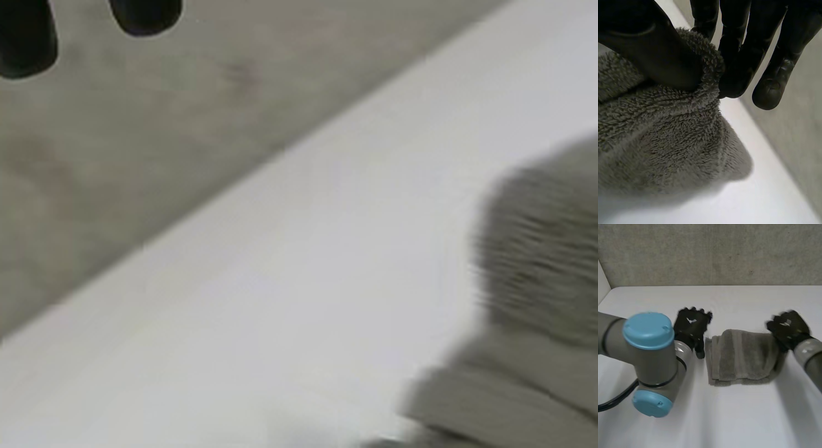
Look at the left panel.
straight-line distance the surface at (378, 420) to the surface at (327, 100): 46.2 centimeters
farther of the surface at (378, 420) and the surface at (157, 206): the surface at (157, 206)
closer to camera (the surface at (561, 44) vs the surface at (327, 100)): the surface at (561, 44)
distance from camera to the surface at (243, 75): 71.1 centimeters
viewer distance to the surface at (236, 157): 71.2 centimeters
